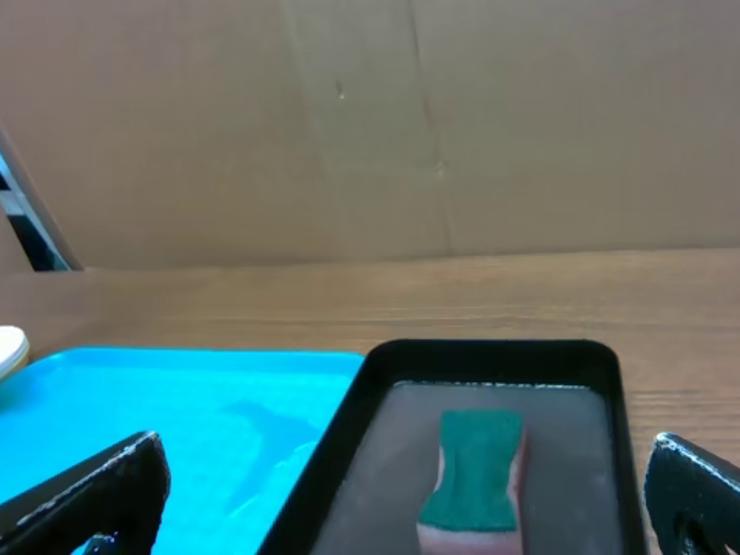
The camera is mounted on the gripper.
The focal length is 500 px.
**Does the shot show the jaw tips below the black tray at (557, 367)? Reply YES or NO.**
YES.

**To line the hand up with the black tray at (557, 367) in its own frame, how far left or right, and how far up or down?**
You'd move 11.3 cm to the right and 14.7 cm down.

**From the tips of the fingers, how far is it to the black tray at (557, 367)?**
30.4 cm from the fingertips.

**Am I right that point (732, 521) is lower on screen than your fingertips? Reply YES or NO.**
YES.

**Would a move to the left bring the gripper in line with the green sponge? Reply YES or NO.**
NO.

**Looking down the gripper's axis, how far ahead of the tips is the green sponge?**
It's 11.8 cm.

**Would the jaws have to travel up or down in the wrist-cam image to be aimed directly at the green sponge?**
Should be down.

